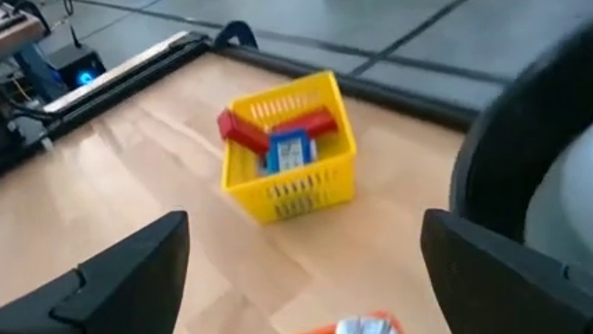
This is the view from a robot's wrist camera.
### Is the spot at pixel column 320, row 262 farther from the camera than the spot at pixel column 510, row 189?
Yes.

### Can you tell how far the spot at pixel column 69, row 191 is from the camera? Reply in plain English.
The distance from the camera to the spot at pixel column 69, row 191 is 0.547 m.

### I'm wondering how far the spot at pixel column 103, row 20 is from the spot at pixel column 510, row 189. Reply in plain English.
Measured point to point, the spot at pixel column 510, row 189 and the spot at pixel column 103, row 20 are 5.441 m apart.

### Find the depth of the spot at pixel column 309, row 290. Reply in plain English.
The image puts the spot at pixel column 309, row 290 at a depth of 0.333 m.

### Depth comparison between the spot at pixel column 4, row 35 and the spot at pixel column 463, row 273: which is farther? Reply in plain English.
Of the spot at pixel column 4, row 35 and the spot at pixel column 463, row 273, the one sitting further away is the spot at pixel column 4, row 35.

